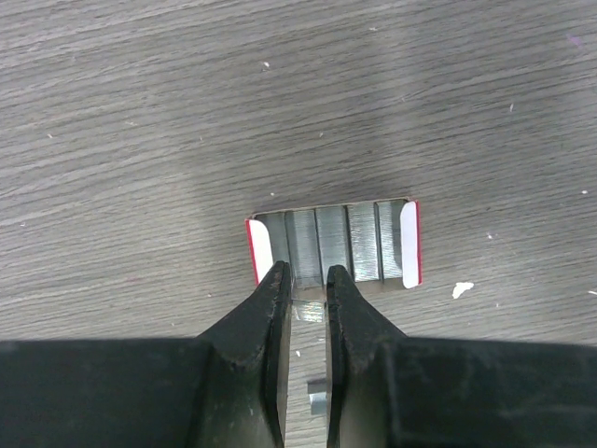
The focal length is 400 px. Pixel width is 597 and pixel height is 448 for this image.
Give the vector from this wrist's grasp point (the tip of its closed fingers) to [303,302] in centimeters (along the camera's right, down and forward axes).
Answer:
(0.0, 1.8, 3.8)

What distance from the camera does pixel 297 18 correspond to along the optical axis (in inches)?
6.25

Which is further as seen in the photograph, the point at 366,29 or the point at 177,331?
the point at 177,331

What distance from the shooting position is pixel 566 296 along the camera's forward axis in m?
0.18

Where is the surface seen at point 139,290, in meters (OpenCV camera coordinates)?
(-0.074, 0.031, 0.188)

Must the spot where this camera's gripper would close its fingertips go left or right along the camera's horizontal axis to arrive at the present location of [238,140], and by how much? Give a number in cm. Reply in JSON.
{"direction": "left", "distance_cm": 2.7}

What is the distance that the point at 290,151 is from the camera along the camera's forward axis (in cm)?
17.1

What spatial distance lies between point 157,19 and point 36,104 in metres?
0.06

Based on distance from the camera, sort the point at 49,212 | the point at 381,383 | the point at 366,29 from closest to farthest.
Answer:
the point at 381,383 < the point at 366,29 < the point at 49,212

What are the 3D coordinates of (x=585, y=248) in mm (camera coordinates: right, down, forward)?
(131, 11, 179)

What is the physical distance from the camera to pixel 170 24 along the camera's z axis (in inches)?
6.31

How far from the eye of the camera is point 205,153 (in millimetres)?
172

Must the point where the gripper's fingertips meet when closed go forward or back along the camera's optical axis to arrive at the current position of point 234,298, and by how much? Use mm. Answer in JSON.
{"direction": "forward", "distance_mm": 39}

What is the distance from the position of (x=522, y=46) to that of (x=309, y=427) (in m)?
0.20

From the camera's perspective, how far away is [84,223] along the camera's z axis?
181 mm

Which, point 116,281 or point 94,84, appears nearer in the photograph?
point 94,84

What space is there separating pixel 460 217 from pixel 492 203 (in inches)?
0.59

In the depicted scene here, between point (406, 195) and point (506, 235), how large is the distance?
0.167 feet

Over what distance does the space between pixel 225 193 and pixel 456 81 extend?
10.7cm

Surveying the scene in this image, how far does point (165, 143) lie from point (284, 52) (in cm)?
6.2

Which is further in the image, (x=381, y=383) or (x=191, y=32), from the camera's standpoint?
(x=191, y=32)

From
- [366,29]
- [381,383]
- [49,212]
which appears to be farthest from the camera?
[49,212]

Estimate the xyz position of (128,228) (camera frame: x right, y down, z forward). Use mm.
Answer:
(-76, 2, 181)

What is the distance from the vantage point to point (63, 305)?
7.53 inches

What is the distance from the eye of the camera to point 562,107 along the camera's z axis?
16.4cm

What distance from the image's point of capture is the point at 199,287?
0.615 feet

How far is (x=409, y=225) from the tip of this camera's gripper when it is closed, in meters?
0.05
